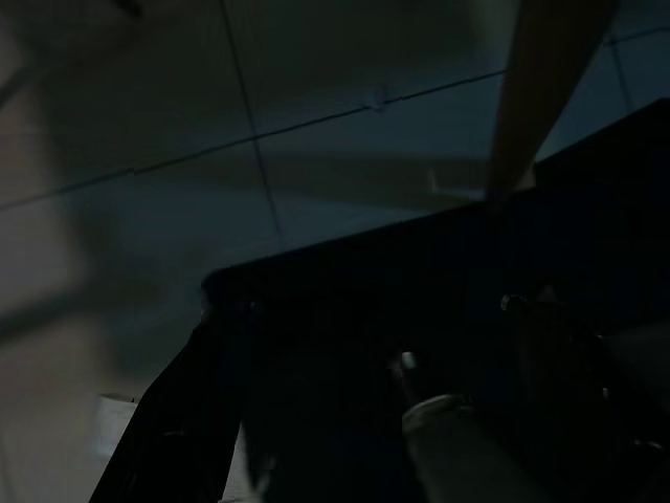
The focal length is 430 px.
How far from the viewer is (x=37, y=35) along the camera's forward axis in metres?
0.813

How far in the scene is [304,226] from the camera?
668 mm

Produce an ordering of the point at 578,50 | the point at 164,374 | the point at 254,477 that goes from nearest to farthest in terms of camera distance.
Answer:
the point at 164,374 < the point at 578,50 < the point at 254,477

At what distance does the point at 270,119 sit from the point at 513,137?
1.351ft

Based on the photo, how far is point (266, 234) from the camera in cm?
67.0

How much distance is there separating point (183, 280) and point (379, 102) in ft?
1.370

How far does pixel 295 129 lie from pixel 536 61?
44.9cm

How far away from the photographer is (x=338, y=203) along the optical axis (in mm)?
666

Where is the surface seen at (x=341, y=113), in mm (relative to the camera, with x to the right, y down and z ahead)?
(6, -216, 673)

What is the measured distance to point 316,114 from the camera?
2.217ft

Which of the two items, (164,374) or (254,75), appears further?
(254,75)

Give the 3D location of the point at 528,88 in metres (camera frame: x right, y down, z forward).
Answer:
(0.140, -0.120, 0.313)

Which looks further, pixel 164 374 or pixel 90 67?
pixel 90 67

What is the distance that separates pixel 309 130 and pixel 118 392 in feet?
1.682

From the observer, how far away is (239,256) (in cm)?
67.1

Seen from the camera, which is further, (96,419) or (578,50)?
(96,419)

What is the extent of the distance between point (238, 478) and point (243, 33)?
71.0 cm

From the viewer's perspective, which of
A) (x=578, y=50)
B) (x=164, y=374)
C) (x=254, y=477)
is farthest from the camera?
(x=254, y=477)

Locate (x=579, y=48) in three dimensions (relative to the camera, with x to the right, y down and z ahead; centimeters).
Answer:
(14.8, -12.4, 25.9)

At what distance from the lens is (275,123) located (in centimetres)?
68.1

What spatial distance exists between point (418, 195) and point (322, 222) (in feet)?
0.502

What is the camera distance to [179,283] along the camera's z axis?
0.676 m

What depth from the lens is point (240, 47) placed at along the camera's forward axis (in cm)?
70.1
